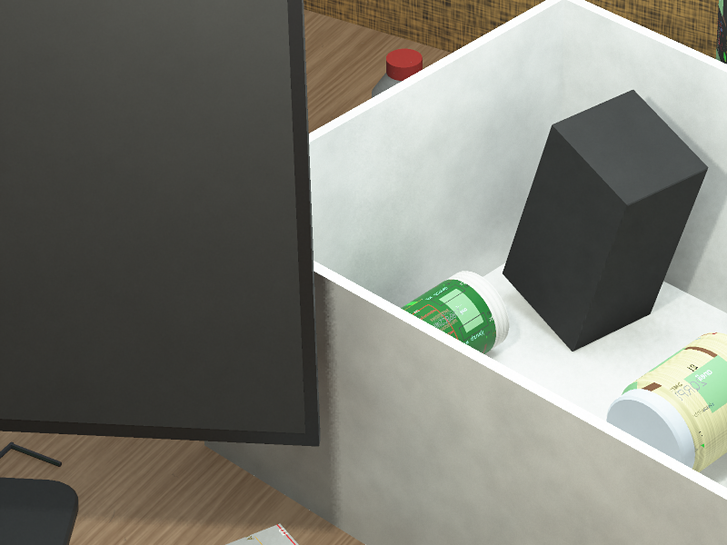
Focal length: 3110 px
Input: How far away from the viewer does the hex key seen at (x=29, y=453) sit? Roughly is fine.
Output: around 2.3 m
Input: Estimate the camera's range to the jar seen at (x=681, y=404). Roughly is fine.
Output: around 2.2 m
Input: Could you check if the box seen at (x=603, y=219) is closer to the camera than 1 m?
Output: no
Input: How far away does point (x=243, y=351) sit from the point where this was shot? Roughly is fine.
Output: around 2.1 m
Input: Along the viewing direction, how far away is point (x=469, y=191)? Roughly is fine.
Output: around 2.4 m
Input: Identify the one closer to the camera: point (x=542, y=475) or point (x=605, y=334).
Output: point (x=542, y=475)
